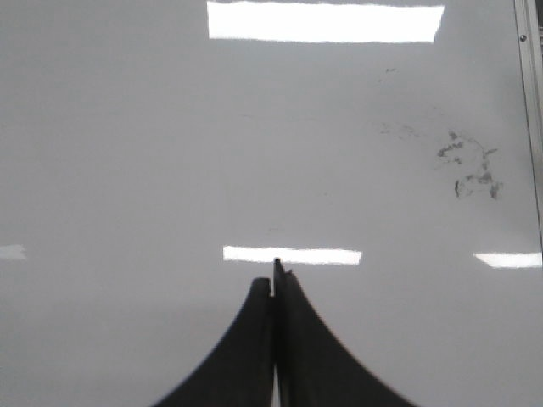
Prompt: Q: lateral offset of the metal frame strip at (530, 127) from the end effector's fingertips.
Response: Right: 221 mm

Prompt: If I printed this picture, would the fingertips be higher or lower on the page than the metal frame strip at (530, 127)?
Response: Lower

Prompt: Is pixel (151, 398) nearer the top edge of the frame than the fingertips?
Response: No

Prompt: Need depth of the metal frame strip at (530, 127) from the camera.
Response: 365 mm

